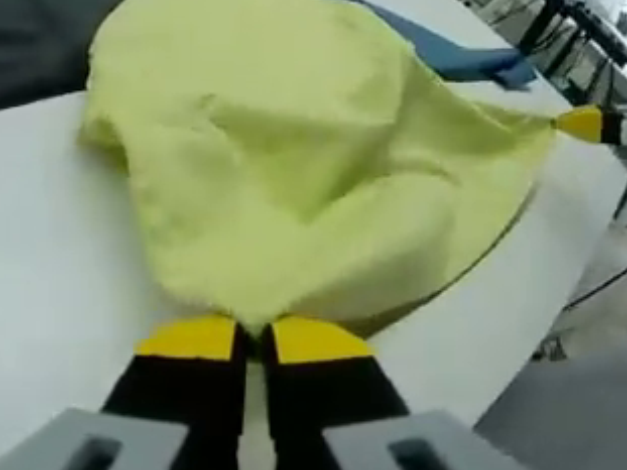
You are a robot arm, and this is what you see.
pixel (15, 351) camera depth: 4.9 in.
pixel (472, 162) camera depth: 11.5 in.
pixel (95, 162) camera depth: 7.3 in.
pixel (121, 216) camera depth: 7.0 in.
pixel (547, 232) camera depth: 12.7 in.
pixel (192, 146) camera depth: 6.2 in.
